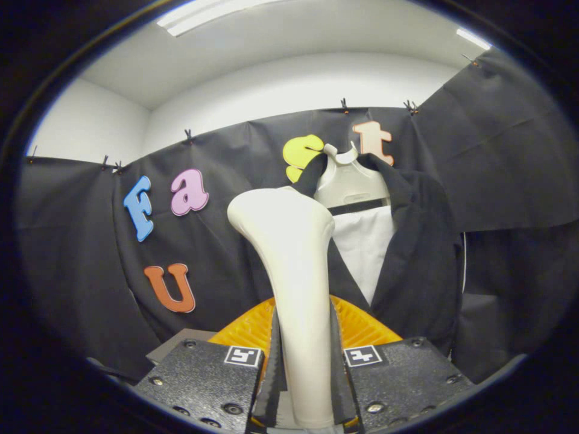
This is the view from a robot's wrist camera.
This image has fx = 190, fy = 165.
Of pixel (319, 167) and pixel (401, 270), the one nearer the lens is pixel (401, 270).
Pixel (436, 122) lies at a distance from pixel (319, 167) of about 78.4 cm.
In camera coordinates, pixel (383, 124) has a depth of 79.9 cm.
